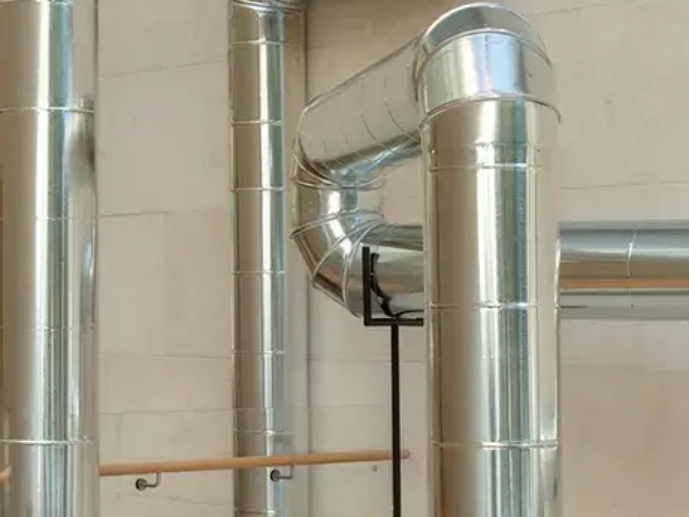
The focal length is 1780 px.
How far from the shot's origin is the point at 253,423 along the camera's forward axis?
5.83 m

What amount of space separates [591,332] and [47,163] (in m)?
1.72

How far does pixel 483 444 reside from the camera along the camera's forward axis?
136 inches

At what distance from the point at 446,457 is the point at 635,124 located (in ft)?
6.39

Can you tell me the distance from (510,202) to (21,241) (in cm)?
156

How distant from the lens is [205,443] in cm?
558

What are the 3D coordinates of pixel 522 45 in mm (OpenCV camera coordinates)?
(358, -428, 3648)

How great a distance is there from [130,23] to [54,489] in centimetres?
267

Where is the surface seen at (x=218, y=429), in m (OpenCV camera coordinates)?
(-0.40, 0.54, 5.64)

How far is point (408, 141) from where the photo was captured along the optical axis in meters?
4.70

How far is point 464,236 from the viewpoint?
3523mm

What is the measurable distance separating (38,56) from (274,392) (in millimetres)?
1754

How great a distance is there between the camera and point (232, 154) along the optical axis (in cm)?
606

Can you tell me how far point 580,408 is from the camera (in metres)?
5.29

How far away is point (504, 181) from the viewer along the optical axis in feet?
11.6

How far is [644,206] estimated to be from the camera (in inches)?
204

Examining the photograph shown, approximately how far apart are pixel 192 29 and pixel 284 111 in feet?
2.31

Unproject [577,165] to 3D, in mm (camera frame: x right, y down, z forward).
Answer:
(686, -273, 5318)
